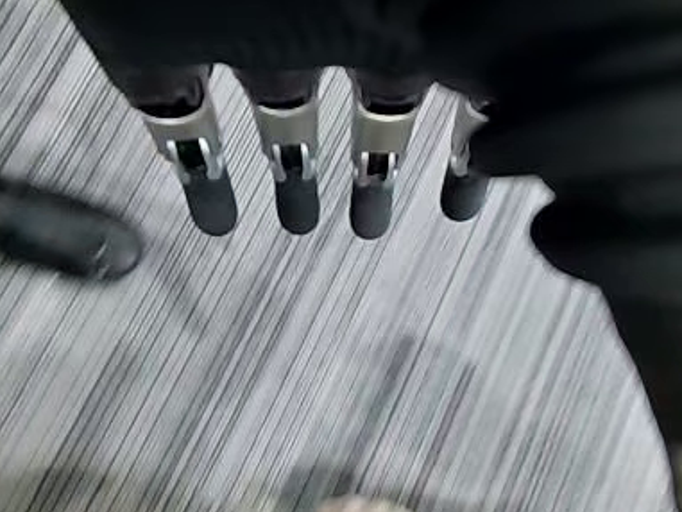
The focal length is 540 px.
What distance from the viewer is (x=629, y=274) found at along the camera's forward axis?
67 mm

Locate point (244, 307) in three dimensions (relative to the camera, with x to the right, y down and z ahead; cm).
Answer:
(-8.7, 4.6, 47.8)

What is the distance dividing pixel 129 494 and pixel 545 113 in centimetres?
48.5

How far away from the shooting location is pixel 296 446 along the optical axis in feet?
1.535

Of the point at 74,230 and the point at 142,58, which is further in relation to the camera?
the point at 74,230

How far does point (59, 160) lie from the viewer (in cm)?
46.7

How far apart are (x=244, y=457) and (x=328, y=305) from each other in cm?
15.2

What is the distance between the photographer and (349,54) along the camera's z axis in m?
0.083

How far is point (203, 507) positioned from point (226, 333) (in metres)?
0.149

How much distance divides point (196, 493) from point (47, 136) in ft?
1.090

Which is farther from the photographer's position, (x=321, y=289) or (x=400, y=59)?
(x=321, y=289)

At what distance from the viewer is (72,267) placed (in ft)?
1.414

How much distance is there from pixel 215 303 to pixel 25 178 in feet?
0.633

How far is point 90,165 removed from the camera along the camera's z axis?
0.469 metres

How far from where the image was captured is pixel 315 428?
1.551ft

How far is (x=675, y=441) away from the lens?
0.080 metres

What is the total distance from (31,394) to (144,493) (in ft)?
0.414

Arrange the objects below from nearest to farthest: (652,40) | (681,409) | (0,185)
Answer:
1. (652,40)
2. (681,409)
3. (0,185)

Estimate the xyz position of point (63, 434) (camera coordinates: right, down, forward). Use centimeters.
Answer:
(-23.4, 15.0, 44.5)

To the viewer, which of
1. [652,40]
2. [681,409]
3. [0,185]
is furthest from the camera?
[0,185]

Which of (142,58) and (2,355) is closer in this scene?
(142,58)

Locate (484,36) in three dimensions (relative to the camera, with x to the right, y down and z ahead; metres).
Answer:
(0.016, -0.025, 0.063)

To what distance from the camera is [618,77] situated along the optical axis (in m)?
0.058
